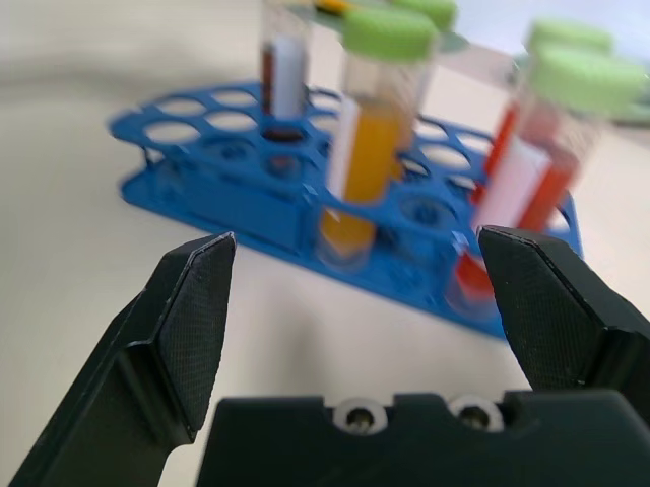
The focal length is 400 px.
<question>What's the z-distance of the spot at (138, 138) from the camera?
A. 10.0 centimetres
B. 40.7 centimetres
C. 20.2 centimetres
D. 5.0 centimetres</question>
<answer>C</answer>
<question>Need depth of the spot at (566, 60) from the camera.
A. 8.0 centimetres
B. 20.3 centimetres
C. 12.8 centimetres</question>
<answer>C</answer>
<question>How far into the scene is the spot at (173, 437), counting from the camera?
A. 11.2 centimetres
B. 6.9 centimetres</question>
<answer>B</answer>
